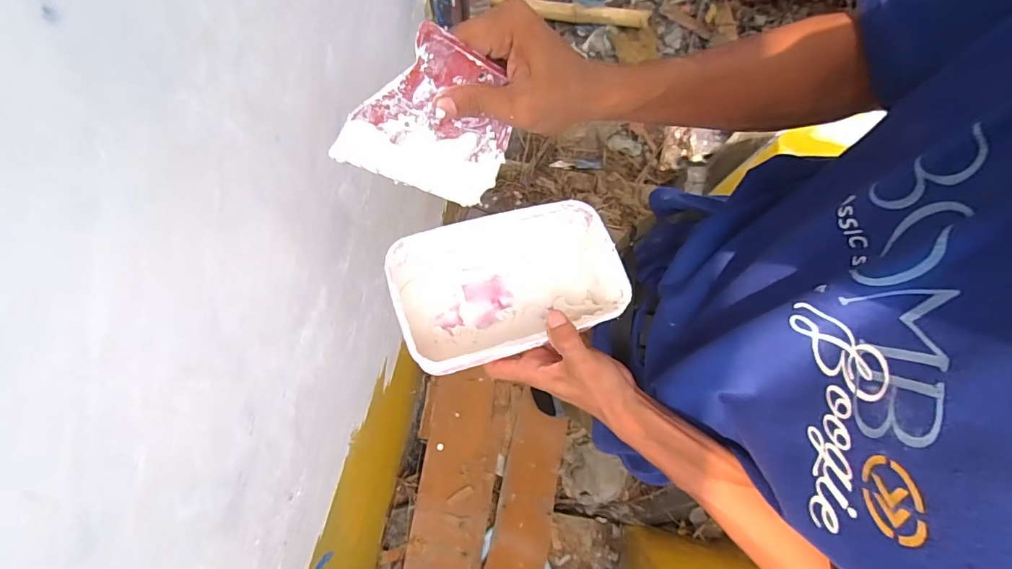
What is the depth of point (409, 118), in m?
0.329
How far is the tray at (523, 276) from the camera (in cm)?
41.3
